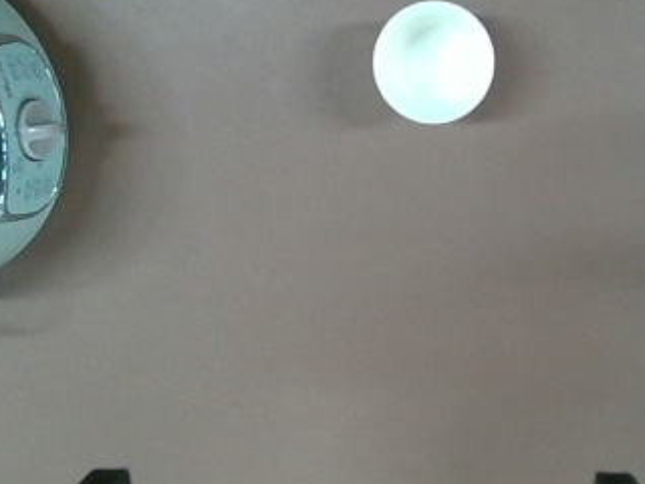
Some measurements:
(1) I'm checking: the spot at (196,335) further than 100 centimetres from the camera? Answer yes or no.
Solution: No.
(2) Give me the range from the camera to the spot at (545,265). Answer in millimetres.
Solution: Approx. 594 millimetres.
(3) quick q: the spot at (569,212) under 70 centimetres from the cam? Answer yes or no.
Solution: Yes.
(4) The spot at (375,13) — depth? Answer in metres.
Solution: Approx. 0.566 metres.
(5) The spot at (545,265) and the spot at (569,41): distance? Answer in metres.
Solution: Approx. 0.171 metres.
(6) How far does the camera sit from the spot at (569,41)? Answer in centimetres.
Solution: Approx. 55.1 centimetres.
